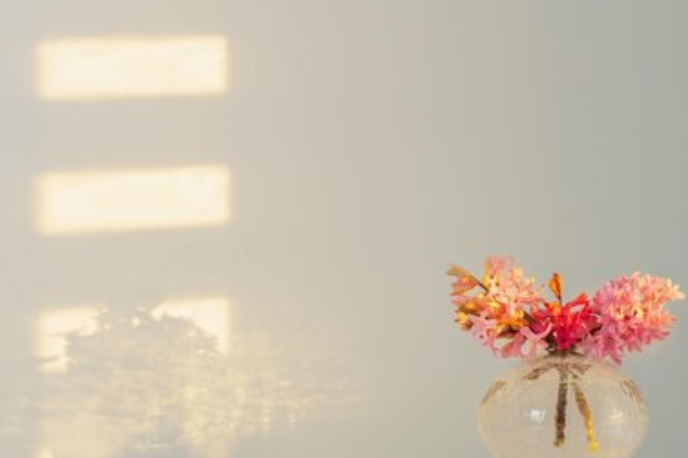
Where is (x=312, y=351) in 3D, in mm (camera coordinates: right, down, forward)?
(-58, 229, 2983)

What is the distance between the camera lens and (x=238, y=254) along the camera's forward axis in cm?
294

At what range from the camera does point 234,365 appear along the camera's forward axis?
2929 millimetres

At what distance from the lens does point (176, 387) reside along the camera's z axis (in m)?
2.88

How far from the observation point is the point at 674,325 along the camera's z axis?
3276 mm

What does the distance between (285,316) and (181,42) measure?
54cm

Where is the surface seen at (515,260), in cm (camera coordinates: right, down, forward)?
(34, 6, 314)

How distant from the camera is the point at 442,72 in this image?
312 centimetres

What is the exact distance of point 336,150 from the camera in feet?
9.93

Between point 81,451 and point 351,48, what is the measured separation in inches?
36.1

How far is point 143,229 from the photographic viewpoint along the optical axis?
2.88 m

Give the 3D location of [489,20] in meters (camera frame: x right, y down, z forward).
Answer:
(0.29, -0.41, 3.16)

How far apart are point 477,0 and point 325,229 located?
0.56m

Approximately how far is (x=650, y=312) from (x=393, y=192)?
717 mm

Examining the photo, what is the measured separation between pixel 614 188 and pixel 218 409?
0.94 m

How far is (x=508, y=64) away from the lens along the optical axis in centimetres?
317

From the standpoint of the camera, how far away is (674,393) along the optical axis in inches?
128

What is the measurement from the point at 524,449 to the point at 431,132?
828mm
